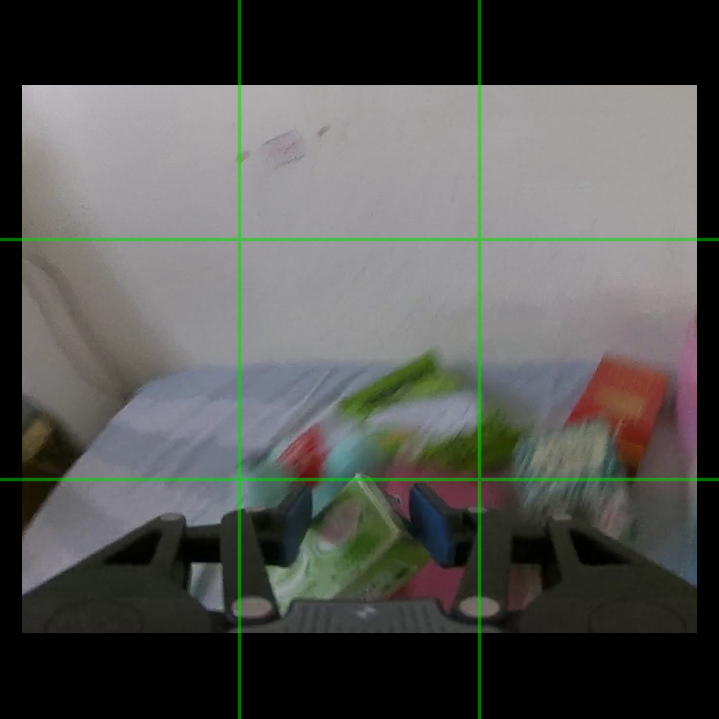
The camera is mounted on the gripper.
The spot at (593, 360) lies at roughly 27.3 cm from the camera.
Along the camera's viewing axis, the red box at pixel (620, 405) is 23.0 cm out.
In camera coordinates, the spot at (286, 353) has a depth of 40.7 cm.
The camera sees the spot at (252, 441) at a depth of 36.5 cm.
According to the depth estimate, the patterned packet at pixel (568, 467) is 18.8 cm from the camera.
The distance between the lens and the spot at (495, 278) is 26.7 cm.
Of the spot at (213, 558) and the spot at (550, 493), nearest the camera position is the spot at (213, 558).
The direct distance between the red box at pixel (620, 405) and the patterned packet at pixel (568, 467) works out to 8.7 cm.
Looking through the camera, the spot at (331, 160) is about 25.2 cm away.
